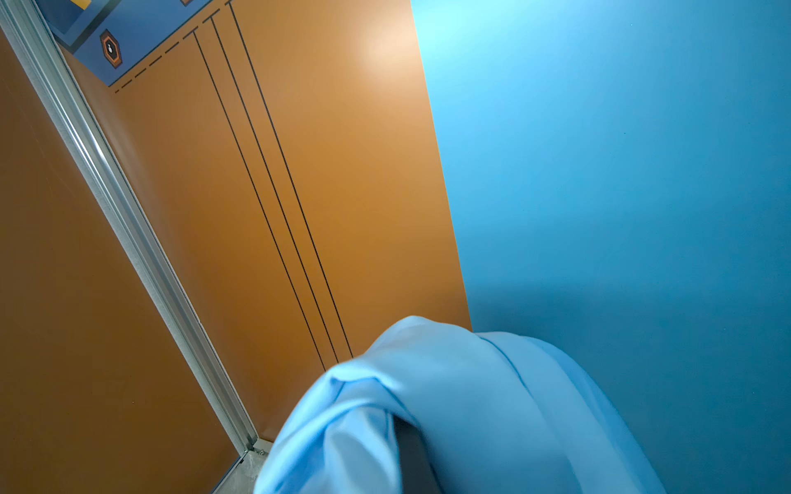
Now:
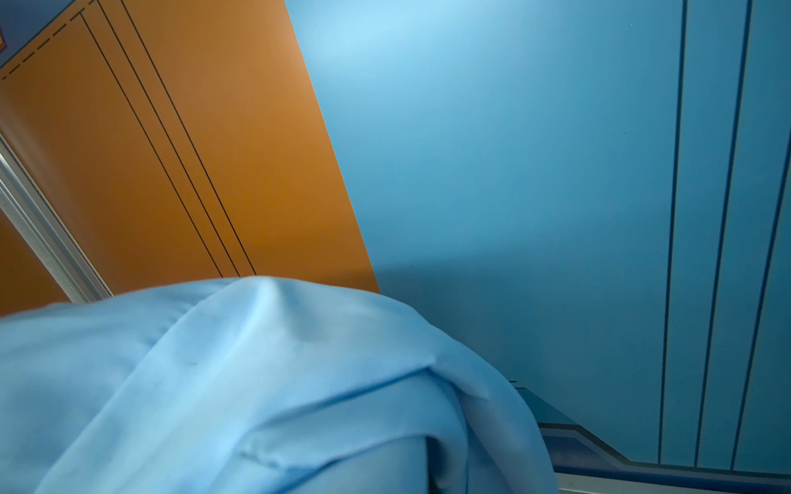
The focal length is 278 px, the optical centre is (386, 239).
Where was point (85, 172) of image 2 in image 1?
[179, 179]
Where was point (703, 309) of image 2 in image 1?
out of view
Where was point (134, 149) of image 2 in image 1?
[227, 160]
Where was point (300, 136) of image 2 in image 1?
[403, 153]
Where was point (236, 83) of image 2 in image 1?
[339, 96]
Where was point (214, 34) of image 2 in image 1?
[321, 46]
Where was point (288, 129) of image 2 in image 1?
[390, 145]
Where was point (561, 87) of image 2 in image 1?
out of view
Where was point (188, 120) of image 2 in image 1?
[284, 133]
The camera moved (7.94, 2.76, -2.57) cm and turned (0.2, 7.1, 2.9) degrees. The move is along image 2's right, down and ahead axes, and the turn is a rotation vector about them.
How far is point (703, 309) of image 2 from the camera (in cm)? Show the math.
Match in image 1: out of view, so can't triangulate
Depth by eye ≈ 29.0 cm
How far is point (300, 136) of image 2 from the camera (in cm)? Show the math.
Match in image 1: (403, 153)
Lens distortion: small
Without the rotation = (403, 153) rotated by (-0.2, -7.1, -2.9) degrees = (364, 154)
Shift in x = 364 - 300 = 64 px
Pixels from centre = 364 - 386 = -22 px
Depth = (focal length * move right - pixels from centre * move ahead) / shift = (278 * 7.94 - (-22) * (-2.57)) / 64 = (2207.32 - 56.54) / 64 = 2150.78 / 64 = 33.6 cm
